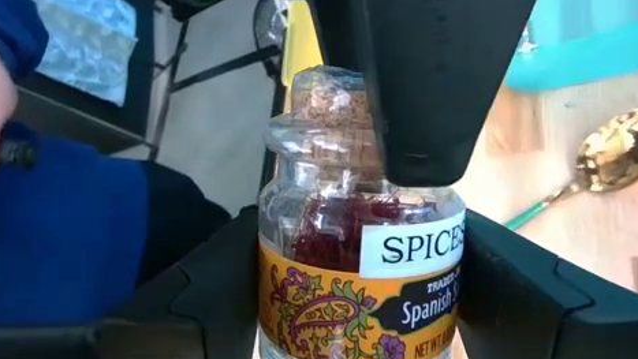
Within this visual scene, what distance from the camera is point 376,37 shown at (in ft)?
0.202

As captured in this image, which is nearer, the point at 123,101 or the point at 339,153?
the point at 339,153

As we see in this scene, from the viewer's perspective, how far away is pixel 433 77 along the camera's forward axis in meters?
0.063

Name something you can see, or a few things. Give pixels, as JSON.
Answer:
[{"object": "small glass spice jar", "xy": [355, 272]}]

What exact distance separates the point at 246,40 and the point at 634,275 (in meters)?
2.138

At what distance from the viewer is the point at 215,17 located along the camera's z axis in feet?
8.138

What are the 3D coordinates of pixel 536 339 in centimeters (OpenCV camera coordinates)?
(3.2, 2.4, 6.7)

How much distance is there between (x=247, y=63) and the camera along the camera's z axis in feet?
6.947

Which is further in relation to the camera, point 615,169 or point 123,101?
point 123,101

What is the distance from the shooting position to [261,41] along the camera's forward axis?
1.293 m

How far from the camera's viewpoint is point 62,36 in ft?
7.199

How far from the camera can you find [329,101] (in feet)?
0.254

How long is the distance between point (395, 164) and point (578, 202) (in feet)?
0.959

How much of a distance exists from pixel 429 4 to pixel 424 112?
0.050ft

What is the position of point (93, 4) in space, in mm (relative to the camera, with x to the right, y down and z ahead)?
(-1255, -974, 2413)

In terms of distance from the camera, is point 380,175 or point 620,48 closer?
point 380,175

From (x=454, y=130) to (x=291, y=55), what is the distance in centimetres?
39.9

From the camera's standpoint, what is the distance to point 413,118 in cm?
6.5
